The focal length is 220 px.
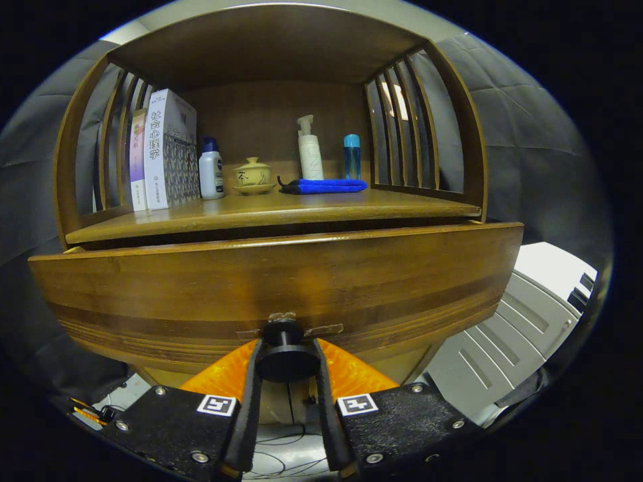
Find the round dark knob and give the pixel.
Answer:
(284,351)

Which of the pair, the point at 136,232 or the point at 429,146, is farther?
the point at 429,146

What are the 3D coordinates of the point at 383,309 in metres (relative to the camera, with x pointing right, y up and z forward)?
(0.047, -0.056, 0.150)

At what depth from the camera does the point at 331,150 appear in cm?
50.1

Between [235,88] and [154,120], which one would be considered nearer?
[154,120]

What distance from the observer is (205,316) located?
123 mm

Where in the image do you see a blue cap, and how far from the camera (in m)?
(210, 144), 0.326 m

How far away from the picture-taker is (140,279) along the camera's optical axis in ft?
0.347

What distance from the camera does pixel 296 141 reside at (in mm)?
476

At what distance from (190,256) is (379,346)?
0.165 m

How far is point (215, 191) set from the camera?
0.349 m

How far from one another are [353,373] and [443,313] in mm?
124

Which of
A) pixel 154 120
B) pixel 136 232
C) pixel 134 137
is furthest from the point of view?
pixel 134 137

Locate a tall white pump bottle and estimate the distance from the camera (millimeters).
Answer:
(309,148), 406 millimeters

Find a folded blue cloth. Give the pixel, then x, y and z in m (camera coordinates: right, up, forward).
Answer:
[323,186], at (0.006, 0.103, 0.353)

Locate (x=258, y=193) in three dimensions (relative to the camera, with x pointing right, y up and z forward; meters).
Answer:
(-0.114, 0.101, 0.385)

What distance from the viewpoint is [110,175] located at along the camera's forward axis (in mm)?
211

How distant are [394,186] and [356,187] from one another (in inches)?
4.50

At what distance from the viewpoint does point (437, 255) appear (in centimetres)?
14.6

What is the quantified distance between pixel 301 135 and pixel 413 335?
0.446 metres

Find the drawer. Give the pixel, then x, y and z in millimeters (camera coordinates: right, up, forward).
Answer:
(281, 281), at (-23, -28, 127)

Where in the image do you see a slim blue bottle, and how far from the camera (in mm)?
(351, 156), 426 mm

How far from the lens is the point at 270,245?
0.396 feet
